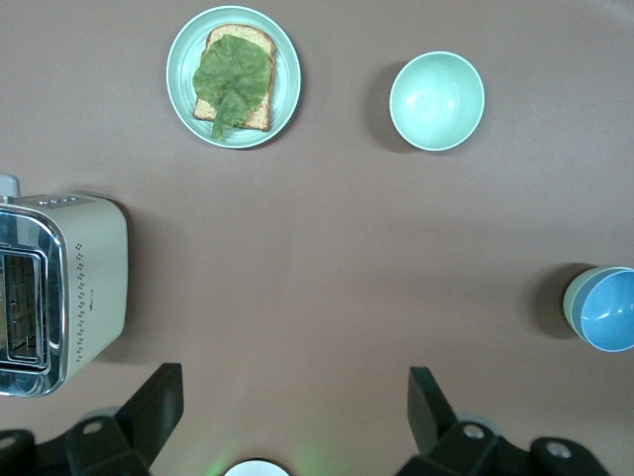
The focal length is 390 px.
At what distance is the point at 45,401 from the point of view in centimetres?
69.6

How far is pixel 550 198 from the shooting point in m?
0.621

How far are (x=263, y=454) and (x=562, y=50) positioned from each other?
2.783ft

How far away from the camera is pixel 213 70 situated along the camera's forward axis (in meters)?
0.558

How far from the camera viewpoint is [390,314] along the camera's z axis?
661 millimetres

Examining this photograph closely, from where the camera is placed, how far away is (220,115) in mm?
564

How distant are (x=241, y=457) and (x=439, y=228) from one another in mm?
556

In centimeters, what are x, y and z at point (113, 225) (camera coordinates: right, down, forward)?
(-31.2, -2.5, 57.7)

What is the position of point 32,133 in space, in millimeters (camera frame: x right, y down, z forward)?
(-455, -172, 602)

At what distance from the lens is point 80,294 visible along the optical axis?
503mm

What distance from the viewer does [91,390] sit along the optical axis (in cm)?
69.2

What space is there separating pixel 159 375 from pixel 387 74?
56.5cm

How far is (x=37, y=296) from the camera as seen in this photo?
473 mm

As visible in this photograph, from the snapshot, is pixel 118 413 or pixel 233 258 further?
pixel 233 258

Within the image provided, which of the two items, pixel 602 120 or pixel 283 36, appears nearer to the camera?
pixel 283 36

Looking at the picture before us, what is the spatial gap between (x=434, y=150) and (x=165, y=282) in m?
0.482

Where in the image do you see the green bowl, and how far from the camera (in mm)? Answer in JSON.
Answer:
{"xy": [572, 303], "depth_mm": 610}

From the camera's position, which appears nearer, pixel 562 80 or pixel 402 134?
pixel 402 134
